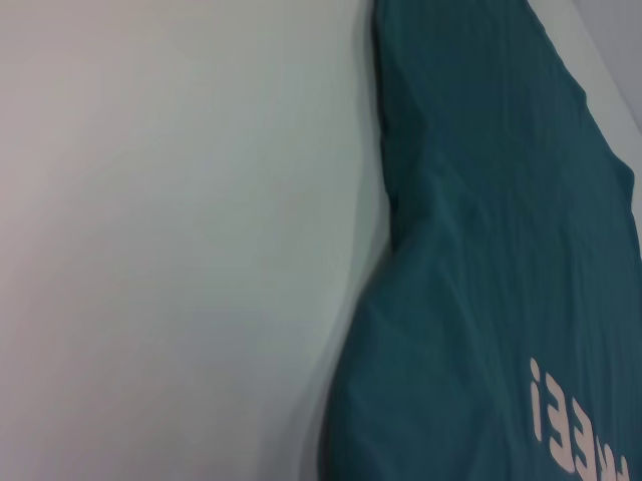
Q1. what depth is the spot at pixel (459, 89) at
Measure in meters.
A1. Roughly 0.411m.

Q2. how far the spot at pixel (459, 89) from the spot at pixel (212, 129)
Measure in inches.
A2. Roughly 9.9in.

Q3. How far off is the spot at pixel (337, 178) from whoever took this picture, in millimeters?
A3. Roughly 259mm.

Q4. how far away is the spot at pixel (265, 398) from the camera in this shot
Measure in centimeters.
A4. Roughly 18.7cm.

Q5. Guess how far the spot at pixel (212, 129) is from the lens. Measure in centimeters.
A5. Roughly 20.5cm.

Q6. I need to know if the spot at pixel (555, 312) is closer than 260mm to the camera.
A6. No.

